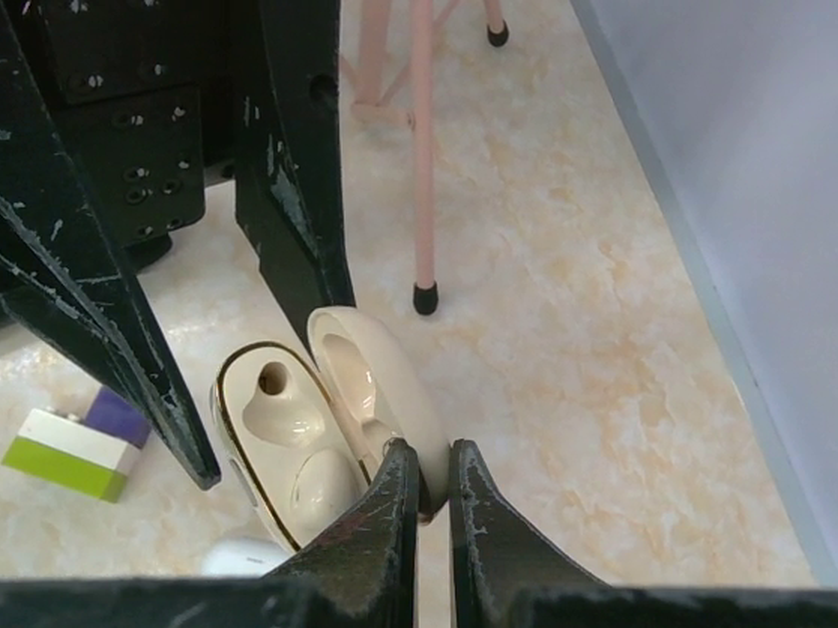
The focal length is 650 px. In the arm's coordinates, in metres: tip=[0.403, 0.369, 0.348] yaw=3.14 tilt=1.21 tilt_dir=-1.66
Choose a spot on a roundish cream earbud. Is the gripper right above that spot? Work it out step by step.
Roundish cream earbud: at (331, 484)
Where the gripper would land: (338, 544)
Error right in the picture ≈ -0.024 m
Error up in the picture ≈ -0.008 m, after correcting for the viewing angle (in raw pixels, the point is above the landing spot)
Picture right, in the arm's axes = (cos(yaw), sin(yaw)) = (cos(3.14), sin(3.14)) = (-1.000, 0.002)
Picture up, in the arm's axes = (-sin(yaw), cos(yaw)) = (-0.002, -1.000)
Move = error right · picture right + error up · picture up = -0.024 · (-1.000, 0.002) + (-0.008) · (-0.002, -1.000) = (0.024, 0.008) m
Target = tip + move = (0.403, 0.369) + (0.024, 0.008) = (0.427, 0.377) m
Length of the move = √(0.024² + 0.008²) = 0.025 m
Lined up (within 0.02 m)? 0.025 ≥ 0.02, so no
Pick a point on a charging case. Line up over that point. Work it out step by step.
Charging case: at (308, 421)
Where the gripper would land: (338, 544)
Error right in the picture ≈ -0.030 m
Error up in the picture ≈ 0.007 m
Picture right, in the arm's axes = (cos(yaw), sin(yaw)) = (cos(3.14), sin(3.14)) = (-1.000, 0.002)
Picture up, in the arm's axes = (-sin(yaw), cos(yaw)) = (-0.002, -1.000)
Move = error right · picture right + error up · picture up = -0.030 · (-1.000, 0.002) + 0.007 · (-0.002, -1.000) = (0.030, -0.007) m
Target = tip + move = (0.403, 0.369) + (0.030, -0.007) = (0.433, 0.362) m
Length of the move = √(0.030² + (-0.007)²) = 0.031 m
Lined up before the move (within 0.02 m)? 0.031 ≥ 0.02, so no
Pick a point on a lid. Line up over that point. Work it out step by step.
Lid: at (379, 394)
Where the gripper would land: (338, 544)
Error right in the picture ≈ -0.016 m, after correcting for the viewing angle (in raw pixels, the point is right of the landing spot)
Error up in the picture ≈ 0.010 m
Picture right, in the arm's axes = (cos(yaw), sin(yaw)) = (cos(3.14), sin(3.14)) = (-1.000, 0.002)
Picture up, in the arm's axes = (-sin(yaw), cos(yaw)) = (-0.002, -1.000)
Move = error right · picture right + error up · picture up = -0.016 · (-1.000, 0.002) + 0.010 · (-0.002, -1.000) = (0.016, -0.010) m
Target = tip + move = (0.403, 0.369) + (0.016, -0.010) = (0.419, 0.359) m
Length of the move = √(0.016² + (-0.010)²) = 0.019 m
Lined up before the move (within 0.02 m)? 0.019 < 0.02, so yes
